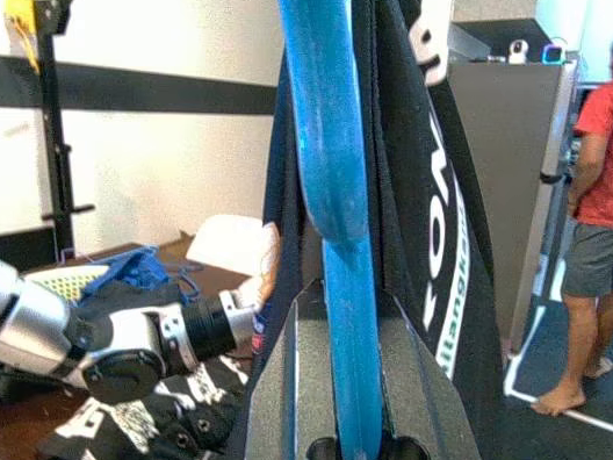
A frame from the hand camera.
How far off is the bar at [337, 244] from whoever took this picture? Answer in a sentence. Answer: From where the picture was taken, the bar at [337, 244] is about 6.4 centimetres away.
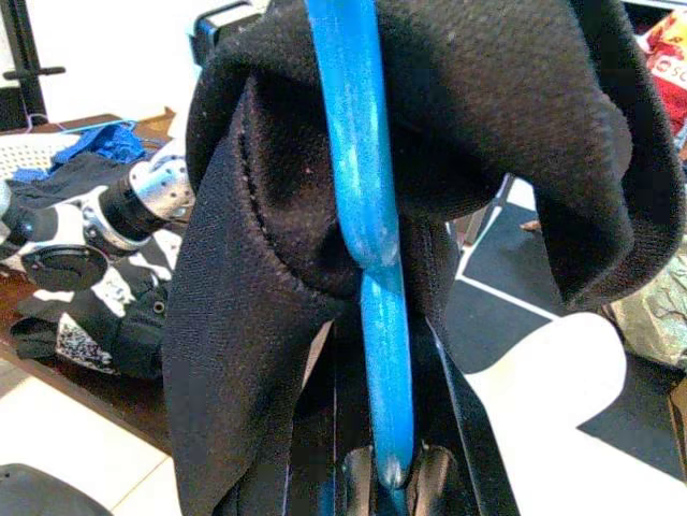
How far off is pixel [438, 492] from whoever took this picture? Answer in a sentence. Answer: From where the picture was taken, pixel [438, 492] is about 6.2 centimetres away.
